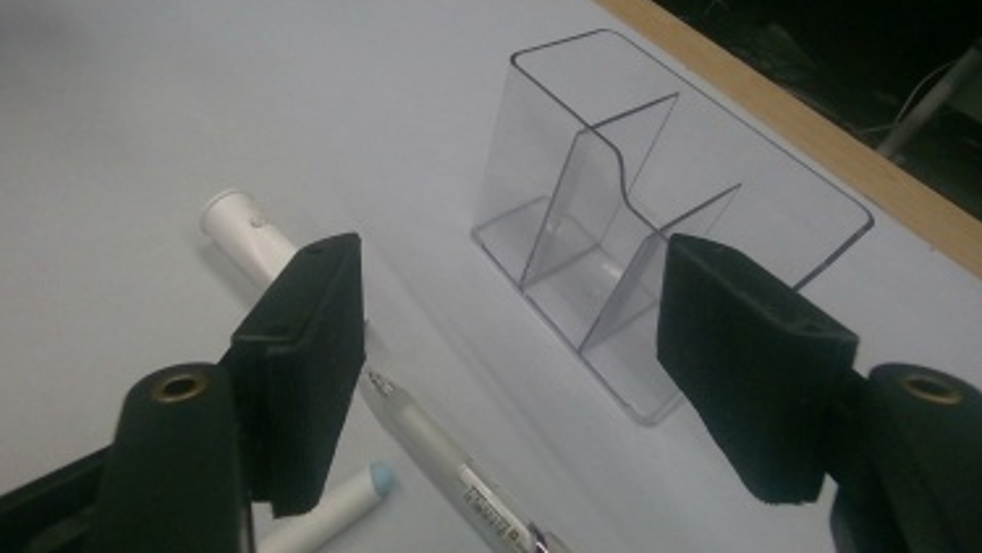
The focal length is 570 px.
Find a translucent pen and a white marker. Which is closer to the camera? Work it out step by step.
Translucent pen: at (446, 446), depth: about 21.2 cm
White marker: at (247, 229), depth: about 24.0 cm
Comparison: 21.2 < 24.0
Closer: translucent pen
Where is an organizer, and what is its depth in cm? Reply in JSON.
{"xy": [627, 226], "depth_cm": 19.5}
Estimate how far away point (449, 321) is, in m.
0.26
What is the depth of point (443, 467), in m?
0.21
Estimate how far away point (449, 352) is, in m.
0.24
